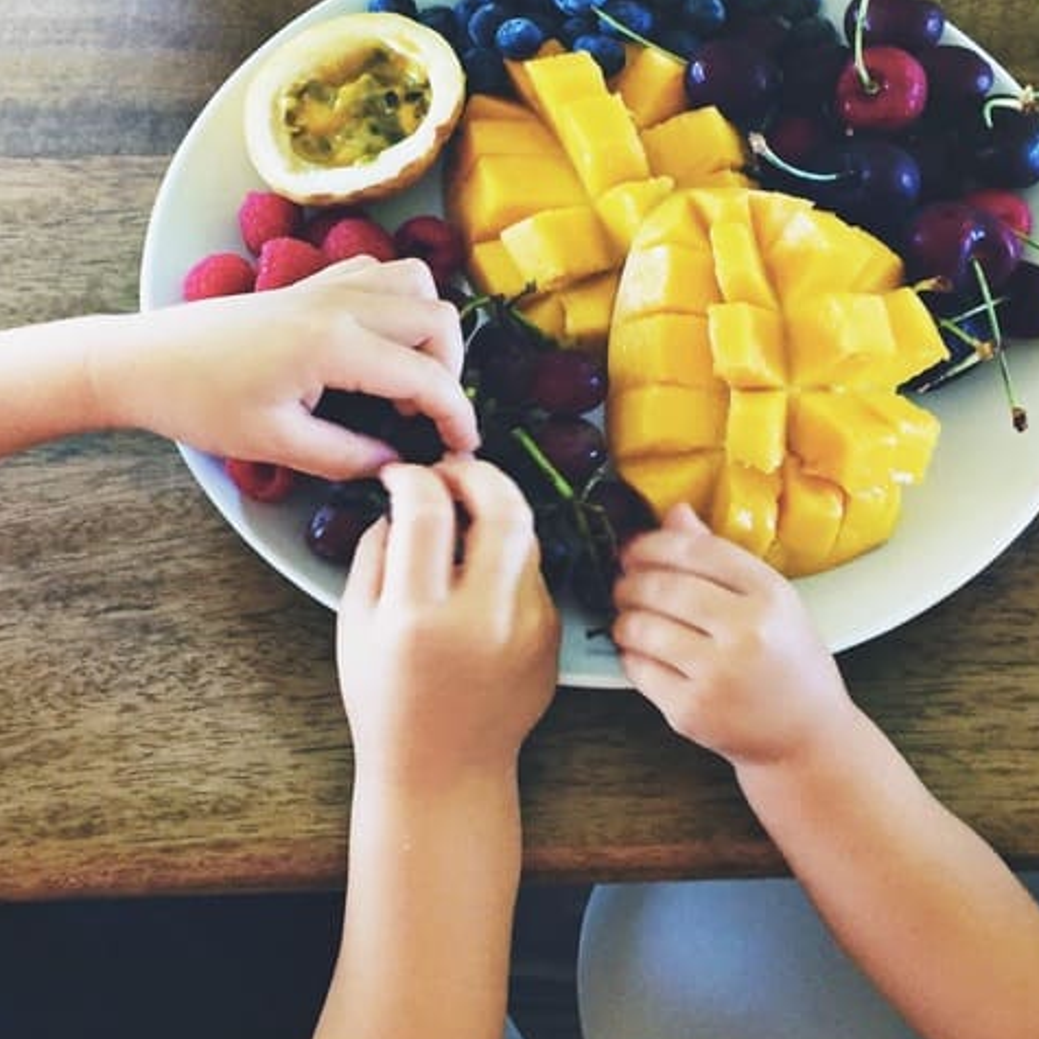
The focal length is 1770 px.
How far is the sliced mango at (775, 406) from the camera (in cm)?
76.1
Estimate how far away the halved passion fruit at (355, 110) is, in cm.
84.6
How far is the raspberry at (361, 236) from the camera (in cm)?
80.6
